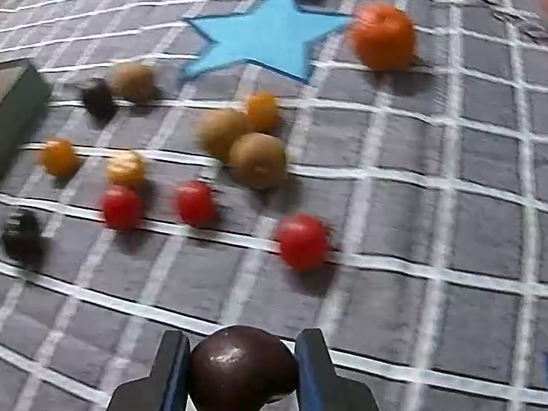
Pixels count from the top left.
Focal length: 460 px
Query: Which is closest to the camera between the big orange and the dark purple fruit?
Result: the dark purple fruit
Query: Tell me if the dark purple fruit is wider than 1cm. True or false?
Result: true
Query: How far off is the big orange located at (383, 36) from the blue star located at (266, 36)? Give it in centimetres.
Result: 9.2cm
